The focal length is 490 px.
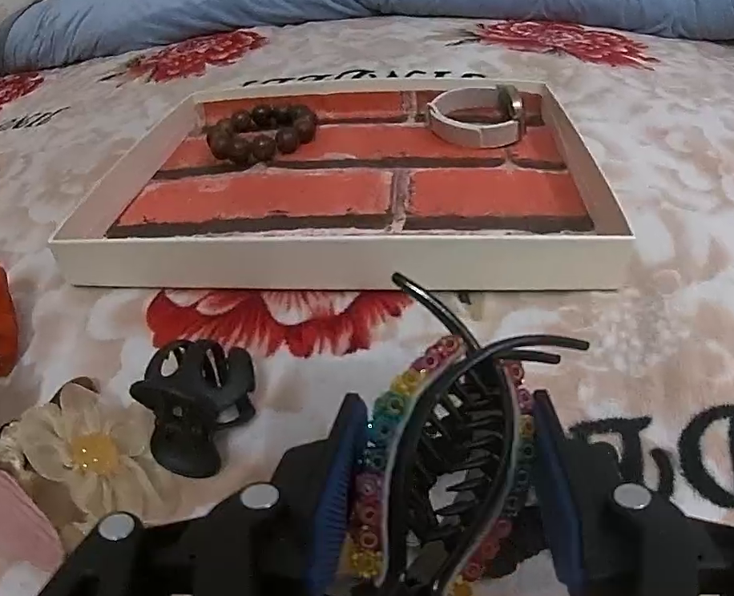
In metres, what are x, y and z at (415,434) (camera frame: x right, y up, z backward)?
(0.009, -0.028, -0.098)

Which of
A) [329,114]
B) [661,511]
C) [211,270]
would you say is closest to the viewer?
[661,511]

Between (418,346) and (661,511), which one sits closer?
(661,511)

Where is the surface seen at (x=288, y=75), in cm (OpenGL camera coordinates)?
(-9.8, 25.3, -52.7)

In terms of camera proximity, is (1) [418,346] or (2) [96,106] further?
(2) [96,106]

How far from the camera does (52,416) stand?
0.536ft

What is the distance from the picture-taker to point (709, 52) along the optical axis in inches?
23.11

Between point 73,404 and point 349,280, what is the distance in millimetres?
143

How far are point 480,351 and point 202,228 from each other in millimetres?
239

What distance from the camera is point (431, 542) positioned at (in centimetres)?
9.0

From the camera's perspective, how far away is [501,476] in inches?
3.59

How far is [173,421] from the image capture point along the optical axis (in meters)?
0.171

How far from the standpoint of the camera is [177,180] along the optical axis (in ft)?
1.163

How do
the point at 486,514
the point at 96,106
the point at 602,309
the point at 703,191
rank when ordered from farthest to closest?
the point at 96,106 > the point at 703,191 > the point at 602,309 > the point at 486,514

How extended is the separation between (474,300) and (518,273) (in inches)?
1.00

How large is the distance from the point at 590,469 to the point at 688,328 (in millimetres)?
161

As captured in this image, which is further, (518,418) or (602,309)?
(602,309)

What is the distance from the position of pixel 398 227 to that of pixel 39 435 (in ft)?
0.712

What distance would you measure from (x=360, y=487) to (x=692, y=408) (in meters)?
0.153

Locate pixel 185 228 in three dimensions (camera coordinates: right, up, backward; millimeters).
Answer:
(-119, 43, -304)

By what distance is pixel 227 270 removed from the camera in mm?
248

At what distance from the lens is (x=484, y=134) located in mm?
339

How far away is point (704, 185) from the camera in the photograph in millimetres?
285
